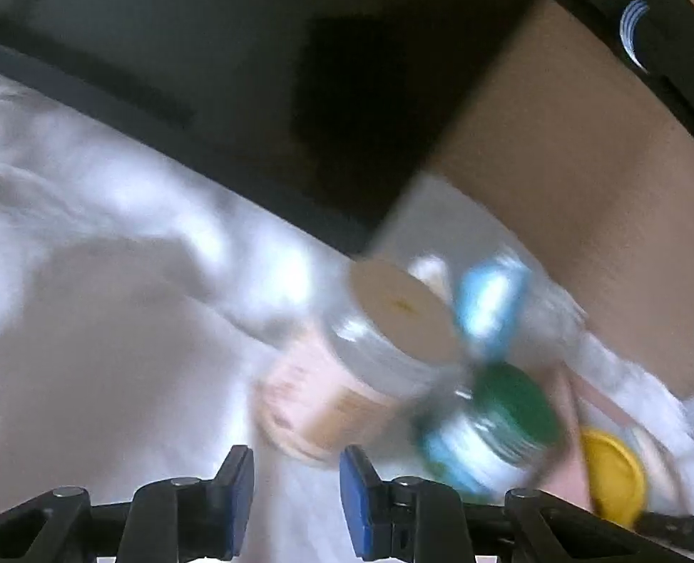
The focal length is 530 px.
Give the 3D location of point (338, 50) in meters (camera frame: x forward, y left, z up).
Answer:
(0.265, 0.002, 0.123)

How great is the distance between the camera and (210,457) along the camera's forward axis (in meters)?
0.256

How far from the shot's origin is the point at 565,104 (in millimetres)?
401

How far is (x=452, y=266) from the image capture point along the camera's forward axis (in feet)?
1.356

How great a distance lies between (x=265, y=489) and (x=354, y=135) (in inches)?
7.70

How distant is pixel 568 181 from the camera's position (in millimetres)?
435

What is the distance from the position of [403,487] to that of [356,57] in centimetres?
23.1

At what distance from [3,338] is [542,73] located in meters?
0.412

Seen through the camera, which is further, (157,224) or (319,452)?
(157,224)

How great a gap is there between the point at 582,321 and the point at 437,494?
465 mm

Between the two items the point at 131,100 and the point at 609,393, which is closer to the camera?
the point at 131,100

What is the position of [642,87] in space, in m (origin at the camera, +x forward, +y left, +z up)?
(0.385, -0.255, 0.170)

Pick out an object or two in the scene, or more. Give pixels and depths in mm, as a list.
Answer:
- cork-lidded jar [364,349]: 250 mm

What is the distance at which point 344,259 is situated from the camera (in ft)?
1.233

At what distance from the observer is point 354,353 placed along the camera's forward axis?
252mm

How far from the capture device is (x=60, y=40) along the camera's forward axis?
0.840ft

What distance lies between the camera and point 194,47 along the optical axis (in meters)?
0.263

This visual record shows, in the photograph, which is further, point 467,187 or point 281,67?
point 467,187
